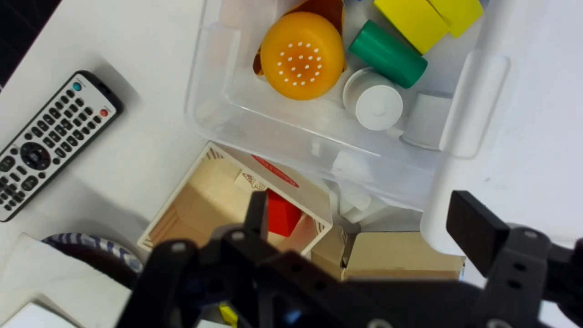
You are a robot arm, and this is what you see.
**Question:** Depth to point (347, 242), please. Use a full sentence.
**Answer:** The depth of point (347, 242) is 13.8 inches.

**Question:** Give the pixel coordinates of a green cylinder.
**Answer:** (387, 54)

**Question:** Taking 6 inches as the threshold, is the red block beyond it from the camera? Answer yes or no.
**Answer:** Yes.

